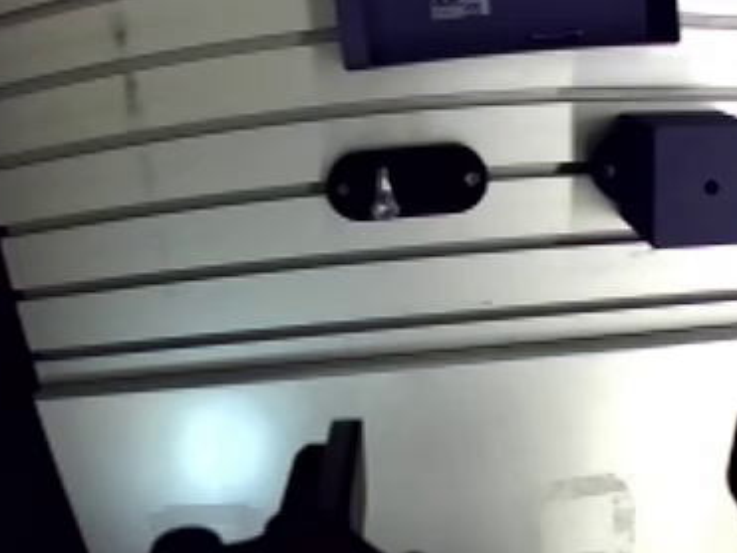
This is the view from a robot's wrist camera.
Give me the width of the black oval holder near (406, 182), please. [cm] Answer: 5 centimetres.
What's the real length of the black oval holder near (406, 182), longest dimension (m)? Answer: 0.11 metres.
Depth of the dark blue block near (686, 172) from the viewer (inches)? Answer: 17 inches.
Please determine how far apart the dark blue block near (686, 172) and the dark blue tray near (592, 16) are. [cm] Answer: 12 centimetres.
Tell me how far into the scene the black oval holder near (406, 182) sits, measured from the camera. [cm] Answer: 48 centimetres.
